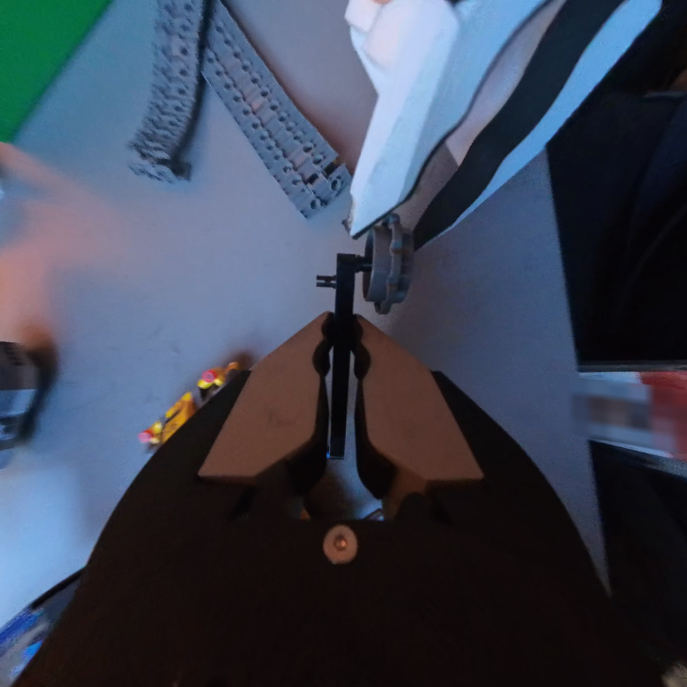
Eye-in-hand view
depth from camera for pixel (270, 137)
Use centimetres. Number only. 18.5
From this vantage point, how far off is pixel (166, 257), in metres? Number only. 0.218
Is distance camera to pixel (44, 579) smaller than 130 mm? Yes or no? No
